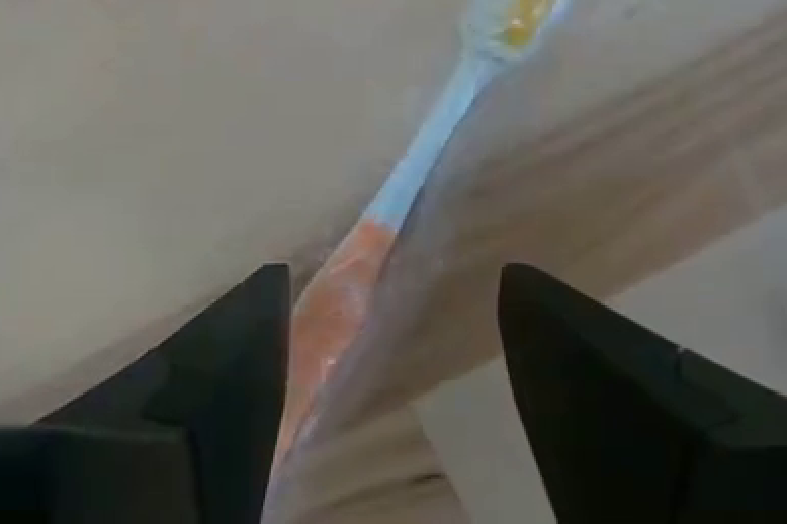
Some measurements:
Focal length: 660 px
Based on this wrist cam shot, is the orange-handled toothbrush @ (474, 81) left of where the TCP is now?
no

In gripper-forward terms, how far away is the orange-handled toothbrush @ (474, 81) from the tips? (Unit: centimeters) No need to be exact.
Looks like 2 cm.

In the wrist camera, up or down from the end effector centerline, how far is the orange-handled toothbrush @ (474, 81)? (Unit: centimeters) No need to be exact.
Just 3 cm up.

